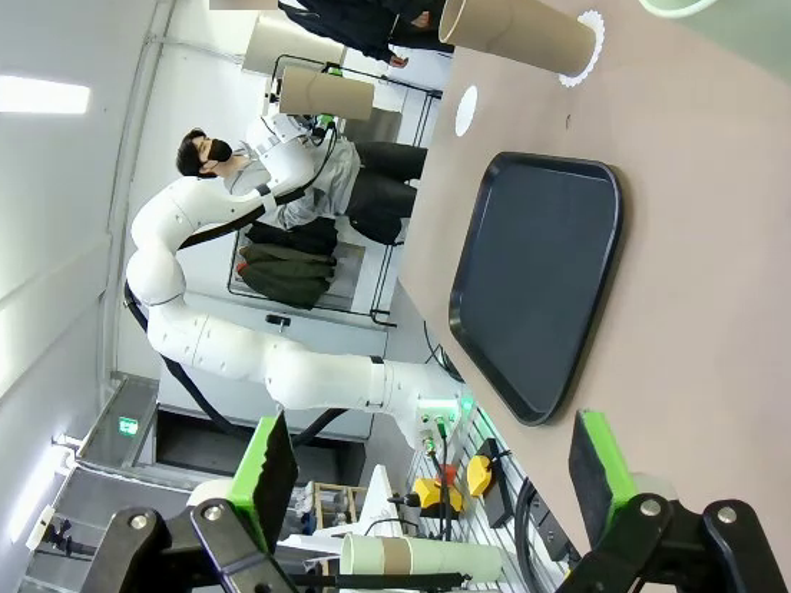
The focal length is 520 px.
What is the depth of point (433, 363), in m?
1.078
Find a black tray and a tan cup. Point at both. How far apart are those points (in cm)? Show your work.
Black tray: pixel (548, 214), depth ≈ 55.8 cm
Tan cup: pixel (490, 19), depth ≈ 47.4 cm
Difference in the image plane ≈ 20.1 cm
Depth difference = 55.8 - 47.4 = 8.4 cm
Distance = sqrt(difference in the image plane^2 + depth difference^2) = sqrt(20.1^2 + 8.4^2) = 21.8 cm
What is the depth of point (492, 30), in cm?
48.3
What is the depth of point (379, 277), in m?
4.693
